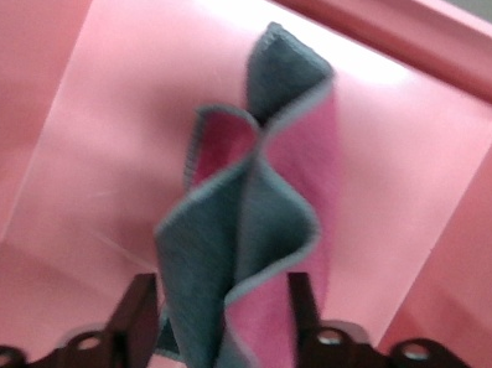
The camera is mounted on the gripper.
Vertical direction from the gripper's centerline to the cloth @ (241, 218) in wrist view	up
fingertip plane to the cloth @ (241, 218)	4.2 cm
TCP lateral offset to the cloth @ (241, 218)	right: 0.5 cm
